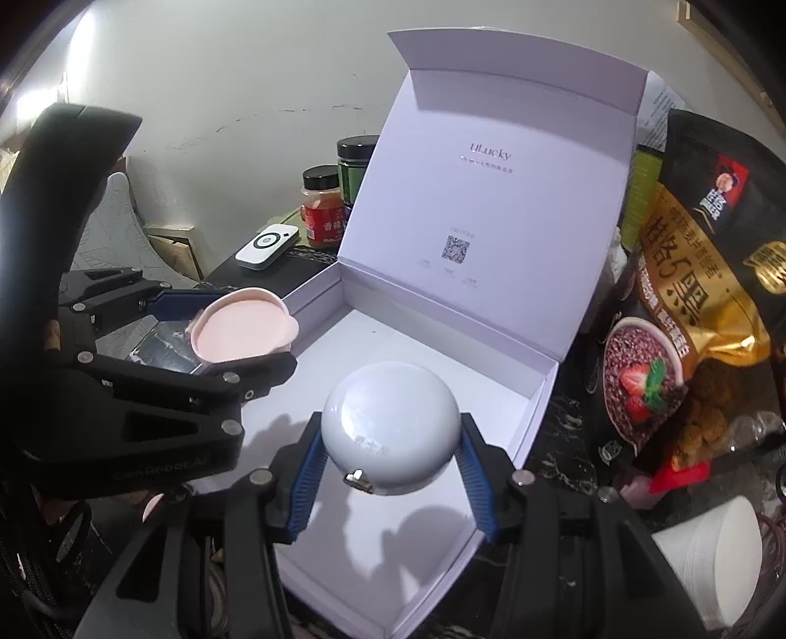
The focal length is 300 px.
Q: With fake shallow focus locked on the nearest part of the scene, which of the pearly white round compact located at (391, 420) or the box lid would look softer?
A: The box lid.
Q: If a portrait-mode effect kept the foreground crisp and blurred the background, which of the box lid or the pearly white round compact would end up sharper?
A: The pearly white round compact.
